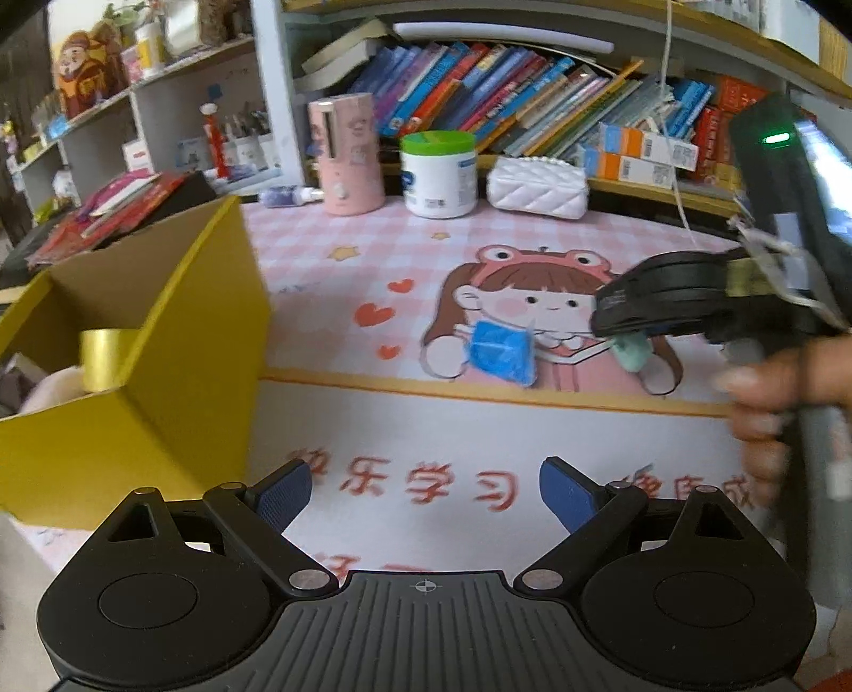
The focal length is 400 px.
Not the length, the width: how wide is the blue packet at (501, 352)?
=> 0.046 m
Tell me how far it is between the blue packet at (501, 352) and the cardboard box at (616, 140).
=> 0.415 m
